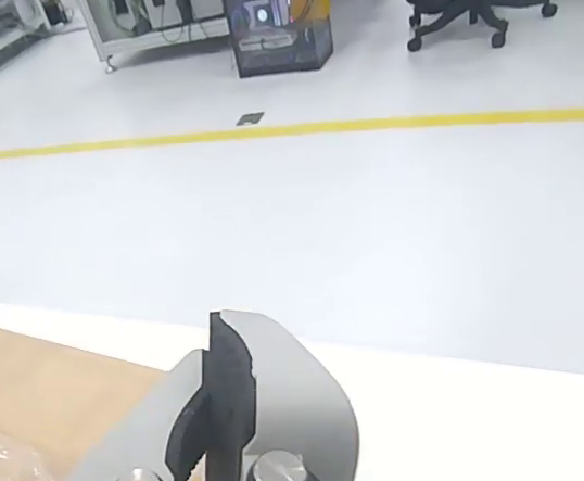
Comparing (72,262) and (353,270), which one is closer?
(353,270)

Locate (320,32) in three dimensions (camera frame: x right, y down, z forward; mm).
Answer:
(128, -1037, 2887)

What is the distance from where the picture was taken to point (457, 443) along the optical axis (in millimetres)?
440

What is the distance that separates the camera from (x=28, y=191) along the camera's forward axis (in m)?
2.510

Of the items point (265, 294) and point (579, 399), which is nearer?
point (579, 399)

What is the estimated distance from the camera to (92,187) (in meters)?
2.405

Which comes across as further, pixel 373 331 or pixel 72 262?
pixel 72 262

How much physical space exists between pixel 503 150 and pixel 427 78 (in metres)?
0.715

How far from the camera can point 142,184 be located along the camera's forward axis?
2334mm

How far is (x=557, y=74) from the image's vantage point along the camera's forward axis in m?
2.333

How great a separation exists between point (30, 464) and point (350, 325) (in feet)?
3.871

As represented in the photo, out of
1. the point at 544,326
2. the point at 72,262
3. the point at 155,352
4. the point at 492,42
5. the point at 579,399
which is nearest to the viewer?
the point at 579,399

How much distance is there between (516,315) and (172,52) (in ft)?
10.118

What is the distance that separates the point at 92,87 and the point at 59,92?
264 mm

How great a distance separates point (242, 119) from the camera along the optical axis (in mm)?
2632

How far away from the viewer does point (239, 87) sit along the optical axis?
116.84 inches

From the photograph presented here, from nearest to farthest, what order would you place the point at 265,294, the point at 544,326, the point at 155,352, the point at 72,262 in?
the point at 155,352, the point at 544,326, the point at 265,294, the point at 72,262

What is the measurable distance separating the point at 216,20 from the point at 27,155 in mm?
1380

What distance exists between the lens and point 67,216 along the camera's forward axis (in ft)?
7.334

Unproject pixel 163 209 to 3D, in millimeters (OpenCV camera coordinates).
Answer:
(-522, -134, 2120)

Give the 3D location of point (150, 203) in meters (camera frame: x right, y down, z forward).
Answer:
(-0.592, -0.161, 2.183)

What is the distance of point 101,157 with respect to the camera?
263.2cm

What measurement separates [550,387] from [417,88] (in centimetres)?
218.4
